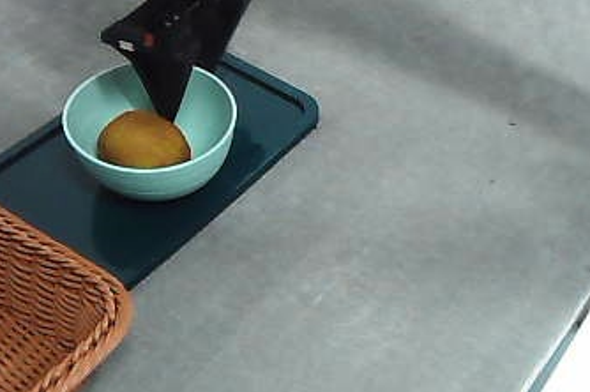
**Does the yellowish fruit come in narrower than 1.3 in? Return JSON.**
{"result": false}

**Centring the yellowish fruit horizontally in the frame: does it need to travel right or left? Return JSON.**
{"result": "right"}

